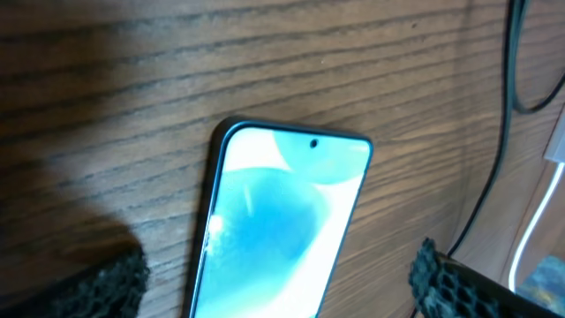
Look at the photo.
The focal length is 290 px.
how much do i slide the jaws over and up or down so they're lined up on the phone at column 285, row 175
Give it in m. -> right: 0.002 m and up: 0.018 m
please estimate depth for the phone
Give it in m. -> 0.112 m
